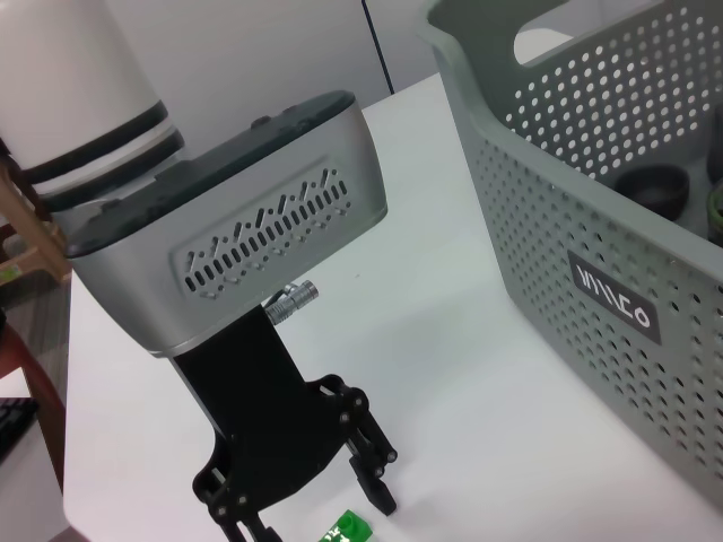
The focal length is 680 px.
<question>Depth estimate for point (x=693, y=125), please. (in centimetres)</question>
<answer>around 47.9 centimetres</answer>
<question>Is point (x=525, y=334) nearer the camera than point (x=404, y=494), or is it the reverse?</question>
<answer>point (x=404, y=494)</answer>
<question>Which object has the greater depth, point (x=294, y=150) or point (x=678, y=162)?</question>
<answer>point (x=678, y=162)</answer>
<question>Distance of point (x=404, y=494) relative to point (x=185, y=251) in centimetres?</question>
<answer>around 22.1 centimetres</answer>
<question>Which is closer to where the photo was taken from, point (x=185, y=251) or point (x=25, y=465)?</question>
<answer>point (x=185, y=251)</answer>
